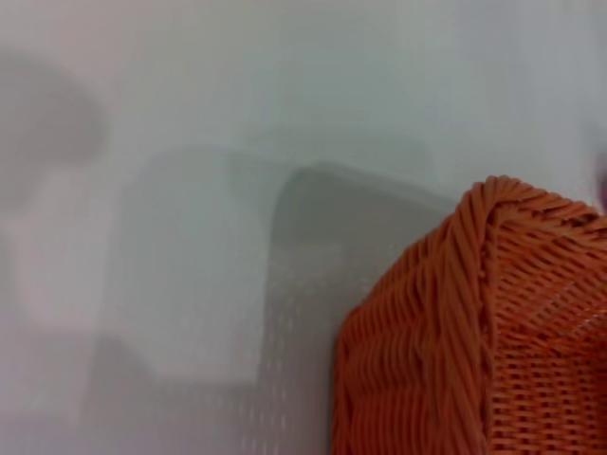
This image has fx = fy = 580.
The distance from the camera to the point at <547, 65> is 42.7 cm.
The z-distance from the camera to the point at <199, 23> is 24.1 cm.
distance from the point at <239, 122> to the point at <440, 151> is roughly 13.3 cm
